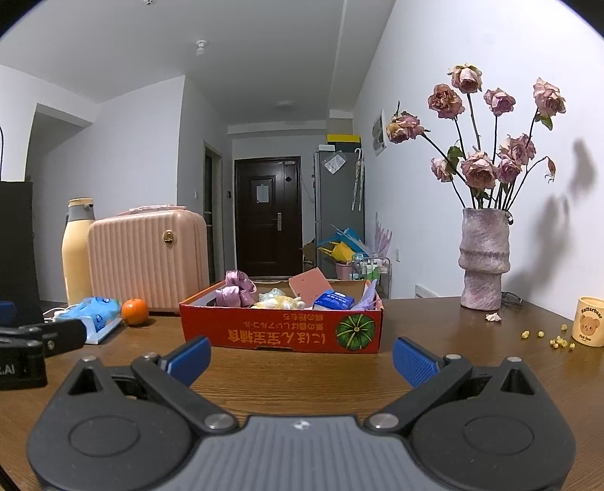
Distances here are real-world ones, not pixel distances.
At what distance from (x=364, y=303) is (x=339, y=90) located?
3340 millimetres

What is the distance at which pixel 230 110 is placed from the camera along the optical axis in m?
3.628

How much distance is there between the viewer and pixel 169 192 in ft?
8.511

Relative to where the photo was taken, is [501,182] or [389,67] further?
[389,67]

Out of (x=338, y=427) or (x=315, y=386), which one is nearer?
(x=338, y=427)

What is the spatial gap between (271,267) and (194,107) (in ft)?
9.821

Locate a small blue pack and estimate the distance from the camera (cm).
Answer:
[334, 300], 46.6 cm

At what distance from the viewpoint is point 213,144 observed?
3649 mm

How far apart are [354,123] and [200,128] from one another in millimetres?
2000

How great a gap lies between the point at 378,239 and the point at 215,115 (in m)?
3.037

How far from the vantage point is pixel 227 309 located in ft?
1.381

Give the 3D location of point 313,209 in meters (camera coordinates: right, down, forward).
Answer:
(0.175, -1.095, 4.802)

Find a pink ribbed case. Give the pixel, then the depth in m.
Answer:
(149, 261), 0.564 m

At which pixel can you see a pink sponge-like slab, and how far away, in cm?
(308, 284), 58.1 cm

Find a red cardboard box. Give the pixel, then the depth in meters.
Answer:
(281, 332), 0.419 meters

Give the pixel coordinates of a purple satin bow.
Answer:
(237,290)

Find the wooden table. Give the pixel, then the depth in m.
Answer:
[302, 378], 0.347 m

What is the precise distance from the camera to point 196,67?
2248mm

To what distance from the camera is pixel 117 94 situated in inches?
92.91

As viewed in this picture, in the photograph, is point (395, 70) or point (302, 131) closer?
point (395, 70)

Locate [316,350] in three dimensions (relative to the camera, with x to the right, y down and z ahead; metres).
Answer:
(0.021, 0.118, 0.418)

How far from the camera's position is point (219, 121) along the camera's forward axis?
3.785 meters

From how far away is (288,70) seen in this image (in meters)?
2.563
